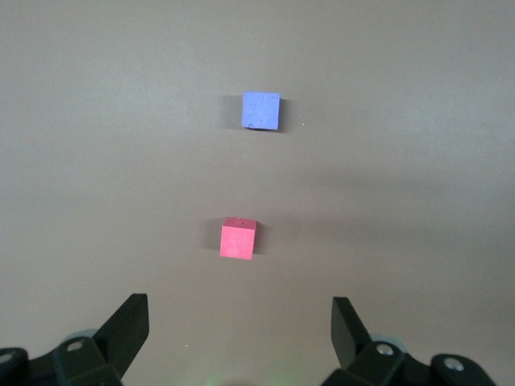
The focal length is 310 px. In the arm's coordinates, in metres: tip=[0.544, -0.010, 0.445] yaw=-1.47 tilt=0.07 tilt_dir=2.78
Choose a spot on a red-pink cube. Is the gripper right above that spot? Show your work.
Red-pink cube: at (238, 231)
Going straight down, the gripper lands at: (262, 192)
Error right in the picture ~ -0.042 m
Error up in the picture ~ -0.062 m
Picture right, in the arm's axes = (cos(yaw), sin(yaw)) = (cos(-1.47), sin(-1.47)) = (0.101, -0.995)
Picture up, in the arm's axes = (-sin(yaw), cos(yaw)) = (0.995, 0.101)
Move = error right * picture right + error up * picture up = -0.042 * (0.101, -0.995) + (-0.062) * (0.995, 0.101) = (-0.066, 0.036) m
Target = tip + move = (0.544, -0.010) + (-0.066, 0.036) = (0.478, 0.026) m
Length of the move = sqrt((-0.066)**2 + 0.036**2) = 0.075 m
Lined up (within 0.02 m)? 0.075 >= 0.02, so no
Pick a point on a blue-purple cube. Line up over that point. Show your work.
Blue-purple cube: at (260, 104)
Going straight down, the gripper lands at: (262, 192)
Error right in the picture ~ 0.002 m
Error up in the picture ~ 0.158 m
Picture right, in the arm's axes = (cos(yaw), sin(yaw)) = (cos(-1.47), sin(-1.47)) = (0.101, -0.995)
Picture up, in the arm's axes = (-sin(yaw), cos(yaw)) = (0.995, 0.101)
Move = error right * picture right + error up * picture up = 0.002 * (0.101, -0.995) + 0.158 * (0.995, 0.101) = (0.157, 0.014) m
Target = tip + move = (0.544, -0.010) + (0.157, 0.014) = (0.701, 0.004) m
Length of the move = sqrt(0.157**2 + 0.014**2) = 0.158 m
Already lined up (within 0.02 m)? 0.158 >= 0.02, so no
